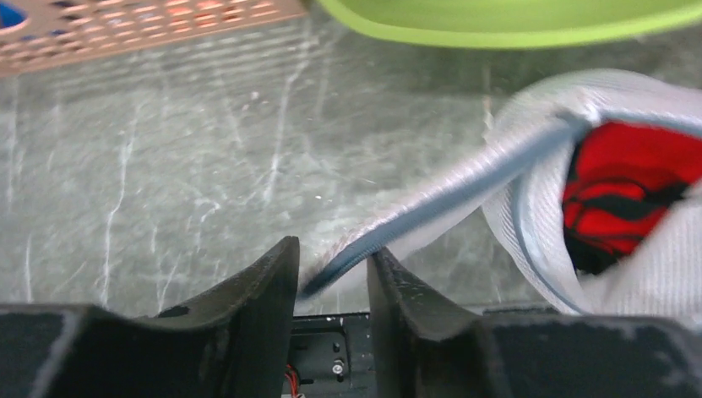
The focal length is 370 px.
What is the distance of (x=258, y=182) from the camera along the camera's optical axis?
1.067 ft

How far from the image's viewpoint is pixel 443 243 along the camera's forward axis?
13.09 inches

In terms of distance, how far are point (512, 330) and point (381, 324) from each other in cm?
7.3

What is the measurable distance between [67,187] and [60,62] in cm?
11.0

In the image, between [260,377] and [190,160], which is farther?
[190,160]

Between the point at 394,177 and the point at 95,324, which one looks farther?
the point at 394,177

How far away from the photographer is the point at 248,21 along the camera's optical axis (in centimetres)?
28.2

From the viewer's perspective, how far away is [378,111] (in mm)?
306

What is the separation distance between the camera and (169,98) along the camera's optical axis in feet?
1.019

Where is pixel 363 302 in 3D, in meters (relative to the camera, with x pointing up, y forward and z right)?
(-0.099, 0.350, 0.012)

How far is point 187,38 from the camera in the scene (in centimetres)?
29.7

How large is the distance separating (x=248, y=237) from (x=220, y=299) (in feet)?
0.868

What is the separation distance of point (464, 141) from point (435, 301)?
249 mm

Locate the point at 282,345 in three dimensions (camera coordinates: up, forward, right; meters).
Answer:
(-0.047, 0.118, -0.022)

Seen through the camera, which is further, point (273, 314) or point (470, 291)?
point (470, 291)

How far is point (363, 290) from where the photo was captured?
347mm

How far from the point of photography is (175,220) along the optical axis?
0.338 meters
